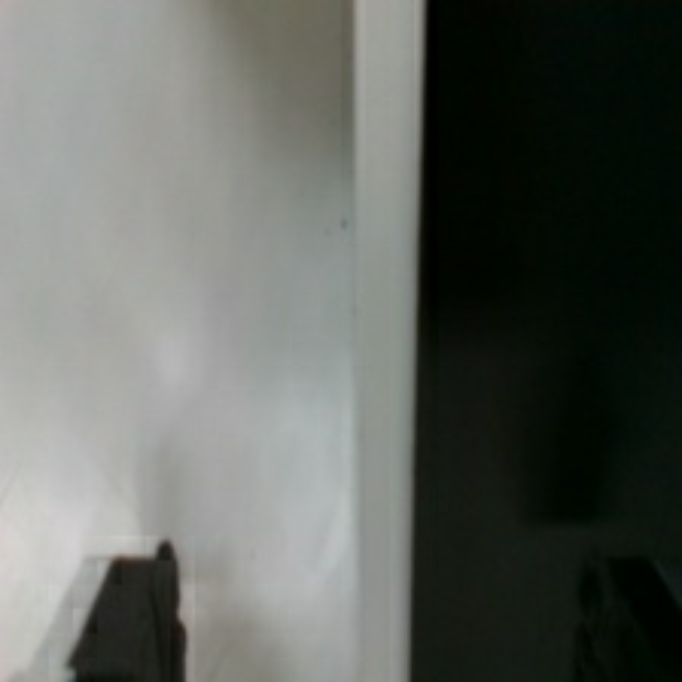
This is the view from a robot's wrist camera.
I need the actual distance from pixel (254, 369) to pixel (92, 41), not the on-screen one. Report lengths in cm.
4.0 cm
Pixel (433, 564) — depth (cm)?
8.7 cm
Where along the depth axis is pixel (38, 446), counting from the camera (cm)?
9.2 cm
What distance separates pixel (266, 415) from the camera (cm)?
9.2 cm
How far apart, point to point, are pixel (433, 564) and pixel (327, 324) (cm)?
3.1 cm
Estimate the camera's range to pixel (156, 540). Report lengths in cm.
9.7 cm
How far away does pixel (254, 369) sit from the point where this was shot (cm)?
9.0 cm
